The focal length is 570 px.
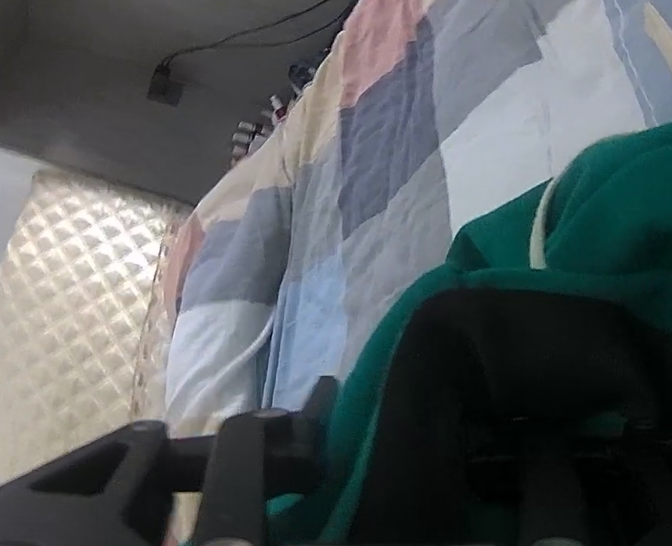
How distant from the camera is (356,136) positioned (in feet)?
2.046

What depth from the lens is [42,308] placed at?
41.66 inches

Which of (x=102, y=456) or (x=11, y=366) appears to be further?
(x=11, y=366)

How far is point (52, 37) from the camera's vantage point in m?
1.362

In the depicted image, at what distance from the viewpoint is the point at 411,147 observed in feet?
1.621

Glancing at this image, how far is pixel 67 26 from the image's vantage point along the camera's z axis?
1.337 metres

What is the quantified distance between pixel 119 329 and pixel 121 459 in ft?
3.559

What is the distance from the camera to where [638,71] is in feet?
0.733

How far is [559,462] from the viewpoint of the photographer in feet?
0.251

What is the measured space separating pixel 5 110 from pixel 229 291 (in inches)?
39.56

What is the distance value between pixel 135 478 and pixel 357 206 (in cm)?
51.4

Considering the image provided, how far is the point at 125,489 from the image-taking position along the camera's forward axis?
0.237 ft

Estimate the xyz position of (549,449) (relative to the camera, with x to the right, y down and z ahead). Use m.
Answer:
(0.033, 0.028, 0.081)

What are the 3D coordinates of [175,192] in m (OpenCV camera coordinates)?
(-0.386, -0.191, 1.321)

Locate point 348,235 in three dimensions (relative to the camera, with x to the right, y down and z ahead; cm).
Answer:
(1.3, -3.9, 58.4)

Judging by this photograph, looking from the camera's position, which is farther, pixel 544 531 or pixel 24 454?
pixel 24 454

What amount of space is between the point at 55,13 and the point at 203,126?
543 millimetres

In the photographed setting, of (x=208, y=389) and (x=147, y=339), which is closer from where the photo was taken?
(x=208, y=389)

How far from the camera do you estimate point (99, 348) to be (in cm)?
105.5

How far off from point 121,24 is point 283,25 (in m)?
0.447

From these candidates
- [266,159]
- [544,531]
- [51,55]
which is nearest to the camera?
[544,531]

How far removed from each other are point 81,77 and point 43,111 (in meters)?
0.164

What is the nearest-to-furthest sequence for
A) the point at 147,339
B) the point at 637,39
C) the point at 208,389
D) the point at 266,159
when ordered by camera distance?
the point at 637,39, the point at 208,389, the point at 266,159, the point at 147,339
